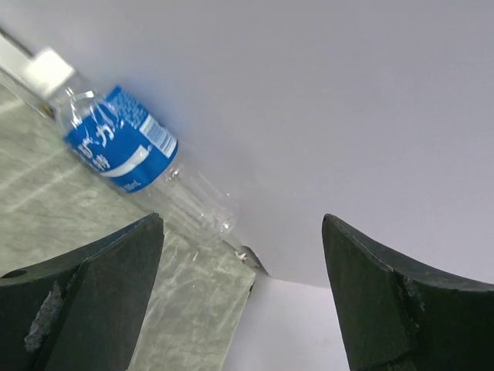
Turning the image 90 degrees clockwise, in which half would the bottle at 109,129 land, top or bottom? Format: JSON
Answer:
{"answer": "top"}
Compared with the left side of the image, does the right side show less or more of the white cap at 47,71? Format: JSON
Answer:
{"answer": "less"}
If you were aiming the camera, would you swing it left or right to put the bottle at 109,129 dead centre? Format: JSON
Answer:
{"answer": "left"}
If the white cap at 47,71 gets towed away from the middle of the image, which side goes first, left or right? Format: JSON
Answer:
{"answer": "left"}
